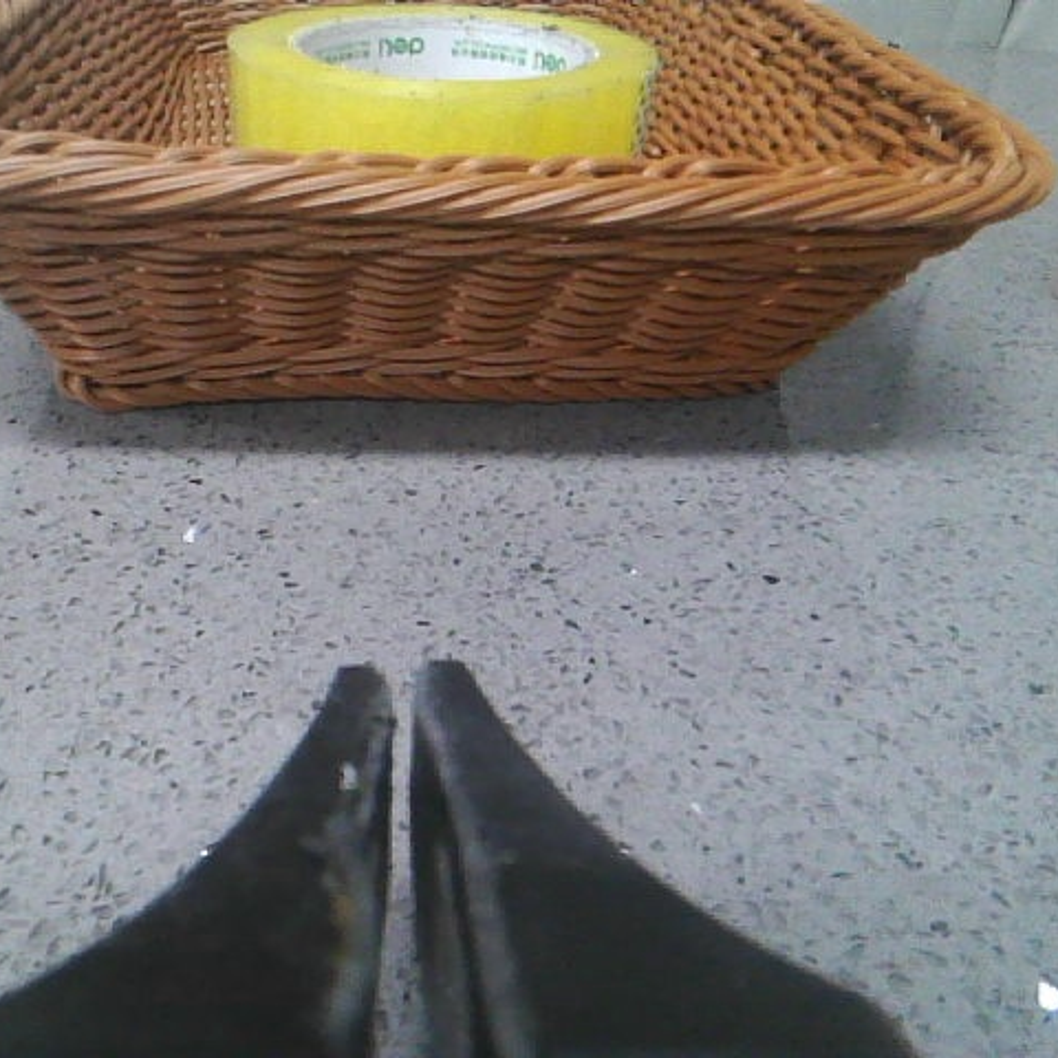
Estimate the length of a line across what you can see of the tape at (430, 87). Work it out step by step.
True size ≈ 10.1 cm
Opposite edges: (232, 80), (651, 80)
Size in the image = 651 − 232 = 419 px
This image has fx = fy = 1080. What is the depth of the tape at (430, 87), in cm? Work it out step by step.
Depth = focal length × true size / size in the image = 1080 × 10.1 / 419 = 26.0 cm
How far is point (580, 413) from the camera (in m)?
0.260
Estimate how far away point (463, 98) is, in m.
0.240
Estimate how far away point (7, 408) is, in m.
0.253
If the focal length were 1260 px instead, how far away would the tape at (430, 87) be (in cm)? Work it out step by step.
Depth = focal length × true size / size in the image = 1260 × 10.1 / 419 = 30.4 cm
